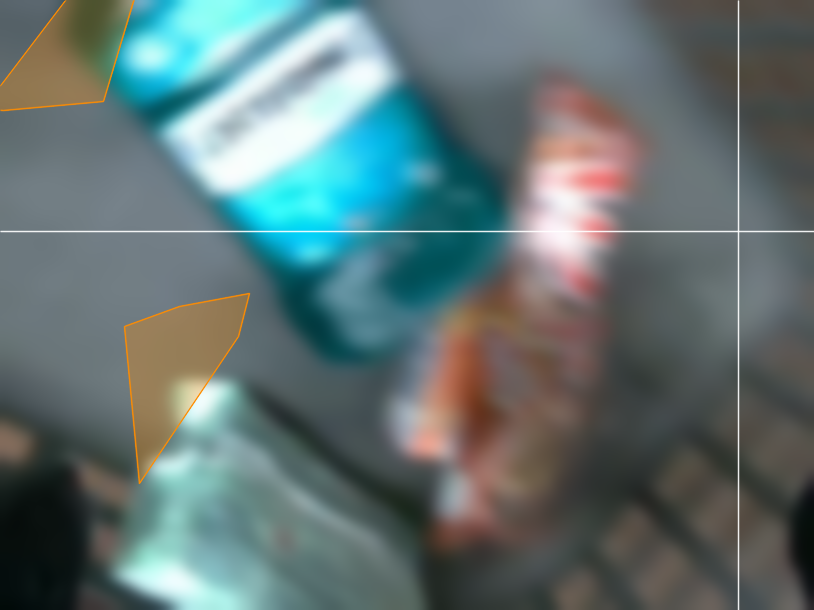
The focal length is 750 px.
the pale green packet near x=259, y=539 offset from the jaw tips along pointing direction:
8.6 centimetres.
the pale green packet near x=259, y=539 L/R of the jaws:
Left.
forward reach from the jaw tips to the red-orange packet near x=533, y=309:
13.8 centimetres.
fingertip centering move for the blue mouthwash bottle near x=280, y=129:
Left by 4.2 centimetres, then up by 1.1 centimetres.
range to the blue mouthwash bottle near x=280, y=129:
20.2 centimetres.
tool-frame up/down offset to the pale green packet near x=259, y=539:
Down by 10.1 centimetres.
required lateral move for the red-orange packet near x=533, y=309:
Right.
